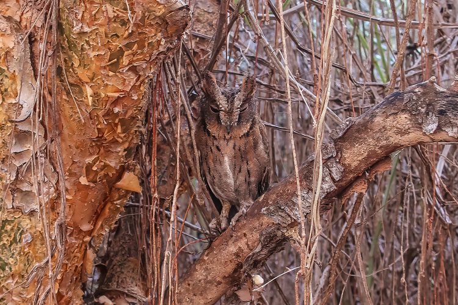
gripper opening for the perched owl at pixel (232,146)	8.9 centimeters
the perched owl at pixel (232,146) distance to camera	91.1 centimeters
